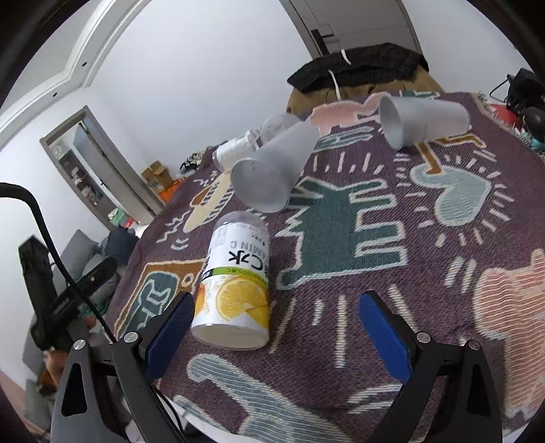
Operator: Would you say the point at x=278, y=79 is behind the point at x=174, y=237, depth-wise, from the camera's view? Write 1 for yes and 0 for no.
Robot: 1
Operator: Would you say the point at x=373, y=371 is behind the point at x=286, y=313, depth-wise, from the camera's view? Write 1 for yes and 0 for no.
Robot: 0
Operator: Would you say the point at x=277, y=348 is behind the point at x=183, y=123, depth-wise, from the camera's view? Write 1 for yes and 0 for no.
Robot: 0
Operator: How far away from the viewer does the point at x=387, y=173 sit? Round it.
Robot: It's 0.24 m away.
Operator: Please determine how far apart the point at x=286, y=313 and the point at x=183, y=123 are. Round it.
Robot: roughly 2.27 m
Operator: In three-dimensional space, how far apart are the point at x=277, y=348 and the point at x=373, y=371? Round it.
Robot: Straight line: 0.08 m.
